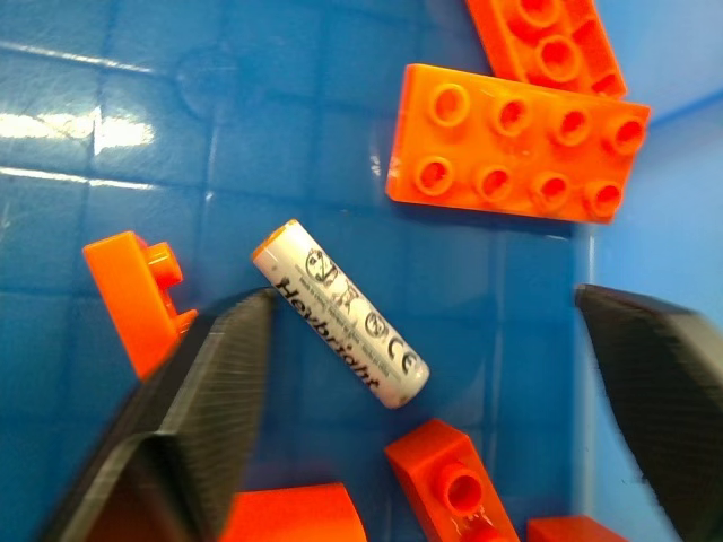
Tell me which of the surface at column 207, row 317 and the surface at column 36, row 296 is more distant from the lens.
(A) the surface at column 207, row 317
(B) the surface at column 36, row 296
-> (B)
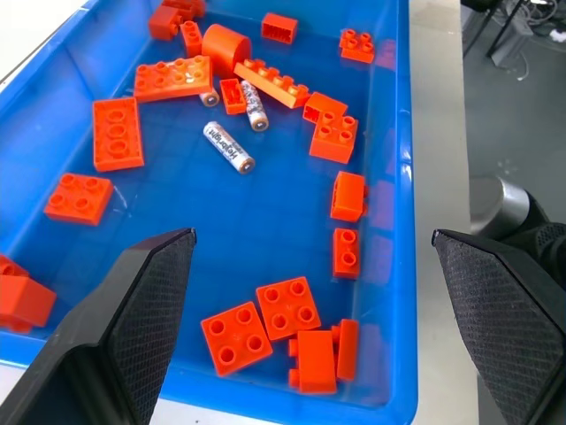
Tell me which of the surface at column 231, row 390 and the surface at column 240, row 166 is more distant from the lens.
(A) the surface at column 240, row 166
(B) the surface at column 231, row 390
-> (A)
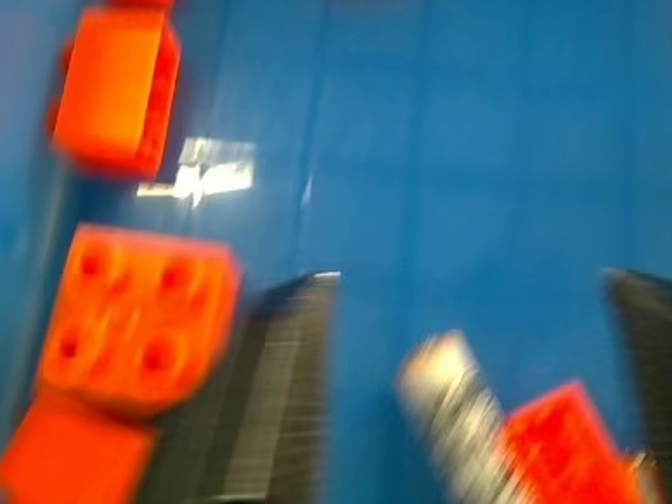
Tell me which of the surface at column 44, row 248 and the surface at column 262, row 421 is more distant from the lens.
(A) the surface at column 262, row 421
(B) the surface at column 44, row 248
-> (B)
